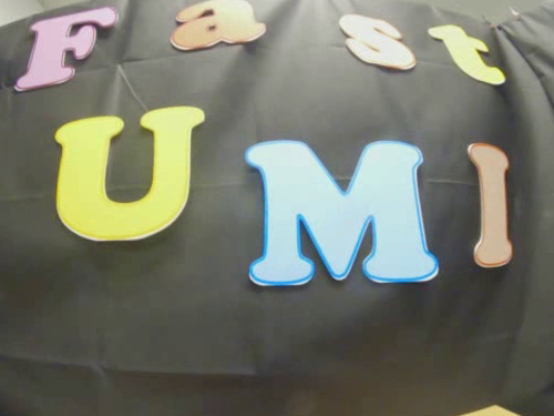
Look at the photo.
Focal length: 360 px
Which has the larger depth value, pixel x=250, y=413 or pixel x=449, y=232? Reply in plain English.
Pixel x=449, y=232 sits farther back.
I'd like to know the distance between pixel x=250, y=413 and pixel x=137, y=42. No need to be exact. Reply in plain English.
It's about 113 cm.
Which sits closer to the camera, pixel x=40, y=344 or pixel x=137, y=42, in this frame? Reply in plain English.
Pixel x=40, y=344 is nearer.
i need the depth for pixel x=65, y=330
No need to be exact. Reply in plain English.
I'd say 61 cm.
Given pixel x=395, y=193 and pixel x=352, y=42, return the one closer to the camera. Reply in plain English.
Pixel x=395, y=193.
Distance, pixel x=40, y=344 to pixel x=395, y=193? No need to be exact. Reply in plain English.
My estimate is 86 cm.
